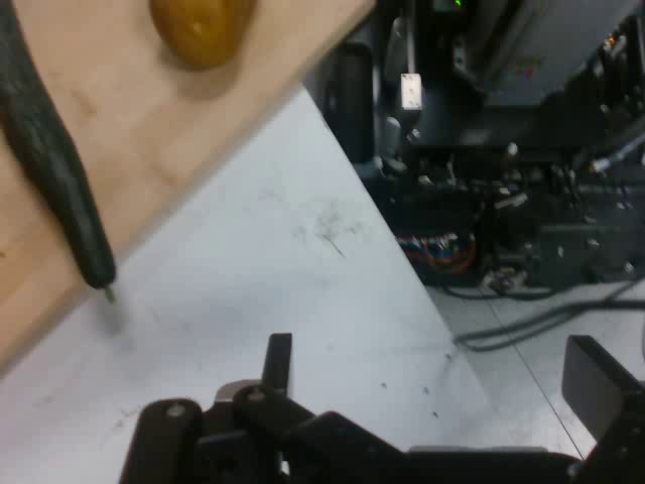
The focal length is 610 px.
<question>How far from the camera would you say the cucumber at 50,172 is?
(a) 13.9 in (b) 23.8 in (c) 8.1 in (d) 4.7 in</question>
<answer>(a) 13.9 in</answer>
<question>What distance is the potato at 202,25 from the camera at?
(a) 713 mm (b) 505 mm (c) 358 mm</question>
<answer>(c) 358 mm</answer>
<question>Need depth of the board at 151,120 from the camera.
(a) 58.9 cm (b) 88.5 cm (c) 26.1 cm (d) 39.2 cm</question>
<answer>(d) 39.2 cm</answer>
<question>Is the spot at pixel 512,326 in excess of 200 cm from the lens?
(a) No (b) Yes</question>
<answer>(a) No</answer>
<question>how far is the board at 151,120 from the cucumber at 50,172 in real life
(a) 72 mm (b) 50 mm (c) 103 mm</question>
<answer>(a) 72 mm</answer>
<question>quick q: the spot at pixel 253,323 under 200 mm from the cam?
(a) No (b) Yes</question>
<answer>(a) No</answer>
